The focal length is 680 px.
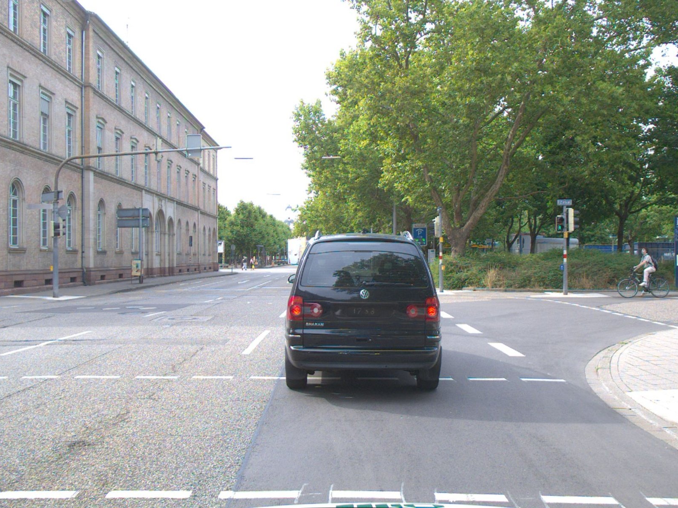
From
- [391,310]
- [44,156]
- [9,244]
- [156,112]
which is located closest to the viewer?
[391,310]

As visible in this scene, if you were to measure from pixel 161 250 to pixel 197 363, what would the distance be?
44.8m

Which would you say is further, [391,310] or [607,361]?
[607,361]

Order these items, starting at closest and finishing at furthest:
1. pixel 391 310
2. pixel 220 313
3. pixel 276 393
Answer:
pixel 391 310
pixel 276 393
pixel 220 313

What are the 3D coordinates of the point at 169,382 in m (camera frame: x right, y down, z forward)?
(-1.99, 1.44, 8.10)

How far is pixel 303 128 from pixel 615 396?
44.0 m

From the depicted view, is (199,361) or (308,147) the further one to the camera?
(308,147)

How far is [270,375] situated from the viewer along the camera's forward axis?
336 inches

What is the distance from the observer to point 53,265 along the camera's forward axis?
106 feet

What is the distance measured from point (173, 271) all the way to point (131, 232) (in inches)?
479

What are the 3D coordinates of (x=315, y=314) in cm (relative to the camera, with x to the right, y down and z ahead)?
(-24, 58, 683)

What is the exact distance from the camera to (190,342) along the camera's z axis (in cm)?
1165

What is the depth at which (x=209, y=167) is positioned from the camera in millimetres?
74423

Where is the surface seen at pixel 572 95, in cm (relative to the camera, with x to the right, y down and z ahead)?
(873, -565, 2538)

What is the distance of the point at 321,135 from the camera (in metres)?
50.1

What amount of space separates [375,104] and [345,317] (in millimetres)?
23828

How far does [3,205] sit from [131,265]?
1655cm

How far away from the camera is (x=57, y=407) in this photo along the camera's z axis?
268 inches

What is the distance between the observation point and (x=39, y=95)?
30.8m

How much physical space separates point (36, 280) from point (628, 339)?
25843 mm

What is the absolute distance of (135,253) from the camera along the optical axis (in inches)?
1776

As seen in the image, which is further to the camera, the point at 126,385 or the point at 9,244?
the point at 9,244

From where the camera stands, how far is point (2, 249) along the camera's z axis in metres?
27.4
